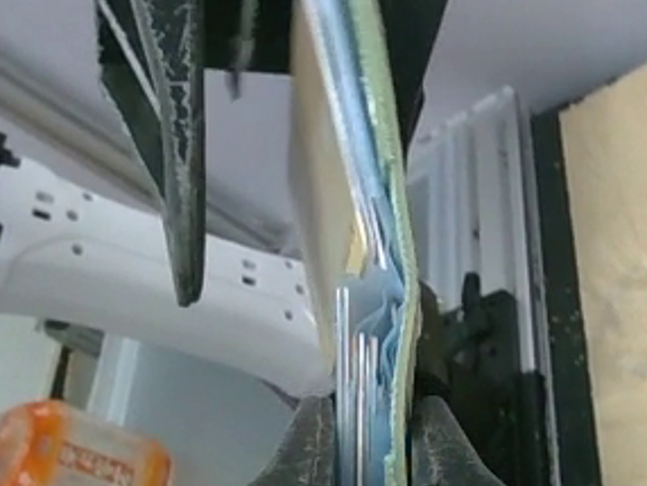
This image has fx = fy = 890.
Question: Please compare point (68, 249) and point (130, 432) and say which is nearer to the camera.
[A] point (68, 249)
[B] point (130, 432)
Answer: [A]

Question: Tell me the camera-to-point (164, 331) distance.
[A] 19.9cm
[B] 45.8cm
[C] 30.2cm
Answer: [B]

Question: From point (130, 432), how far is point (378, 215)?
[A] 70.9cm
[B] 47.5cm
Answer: [A]

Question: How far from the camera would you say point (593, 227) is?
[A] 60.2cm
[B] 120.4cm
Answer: [A]

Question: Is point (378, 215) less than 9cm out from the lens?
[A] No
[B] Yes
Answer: [A]

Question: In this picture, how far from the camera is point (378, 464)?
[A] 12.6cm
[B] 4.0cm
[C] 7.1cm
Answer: [A]

